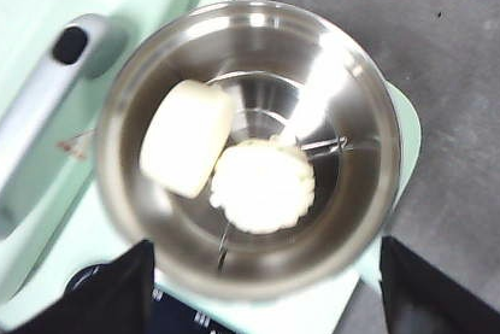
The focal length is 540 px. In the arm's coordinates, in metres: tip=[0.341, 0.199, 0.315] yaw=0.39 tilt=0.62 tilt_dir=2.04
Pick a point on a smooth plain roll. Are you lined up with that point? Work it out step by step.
Smooth plain roll: pixel (190, 124)
Where the gripper would land if lowered straight down: (283, 260)
Offset right in the image ≈ -0.049 m
Offset up in the image ≈ 0.069 m
Image right, in the arm's axes = (cos(yaw), sin(yaw)) = (cos(0.39), sin(0.39)) = (0.925, 0.380)
Image up, in the arm's axes = (-sin(yaw), cos(yaw)) = (-0.380, 0.925)
Move = offset right × image right + offset up × image up = -0.049 × (0.925, 0.380) + 0.069 × (-0.380, 0.925) = (-0.072, 0.045) m
Target = tip + move = (0.341, 0.199) + (-0.072, 0.045) = (0.269, 0.244) m
Distance to move = √((-0.072)² + 0.045²) = 0.085 m
Lined up (within 0.02 m)? 0.085 ≥ 0.02, so no
